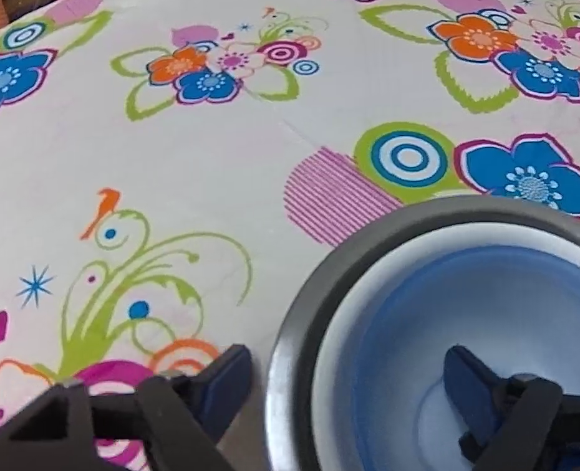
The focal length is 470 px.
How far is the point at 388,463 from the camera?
132 millimetres

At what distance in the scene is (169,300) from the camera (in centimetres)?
18.3

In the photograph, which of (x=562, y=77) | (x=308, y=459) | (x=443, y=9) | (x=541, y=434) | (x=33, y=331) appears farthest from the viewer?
(x=443, y=9)

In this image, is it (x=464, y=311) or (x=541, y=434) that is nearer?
(x=541, y=434)

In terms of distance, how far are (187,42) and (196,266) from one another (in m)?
0.177

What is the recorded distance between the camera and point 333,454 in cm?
10.7

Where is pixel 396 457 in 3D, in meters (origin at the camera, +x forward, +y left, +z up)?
(0.134, -0.032, -0.071)

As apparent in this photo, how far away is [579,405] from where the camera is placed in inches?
3.10

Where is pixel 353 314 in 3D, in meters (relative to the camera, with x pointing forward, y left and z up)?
(0.121, -0.017, -0.021)

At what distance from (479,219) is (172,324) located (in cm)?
12.0

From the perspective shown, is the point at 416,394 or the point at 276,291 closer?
the point at 416,394

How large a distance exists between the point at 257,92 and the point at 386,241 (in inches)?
6.14

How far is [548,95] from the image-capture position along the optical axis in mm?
264

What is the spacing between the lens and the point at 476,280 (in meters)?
0.138

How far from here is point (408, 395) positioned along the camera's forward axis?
0.139 metres

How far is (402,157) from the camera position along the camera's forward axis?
8.95 inches

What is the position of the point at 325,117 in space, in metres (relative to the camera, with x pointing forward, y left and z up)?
(0.244, -0.018, 0.063)

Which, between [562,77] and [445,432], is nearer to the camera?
[445,432]

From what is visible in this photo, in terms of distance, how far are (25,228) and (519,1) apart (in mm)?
422

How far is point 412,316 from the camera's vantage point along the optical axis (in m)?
0.136

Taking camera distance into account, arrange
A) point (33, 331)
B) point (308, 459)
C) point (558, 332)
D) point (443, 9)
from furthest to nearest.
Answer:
point (443, 9) → point (33, 331) → point (558, 332) → point (308, 459)

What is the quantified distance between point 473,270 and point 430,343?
0.027 m

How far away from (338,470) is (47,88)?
285 mm
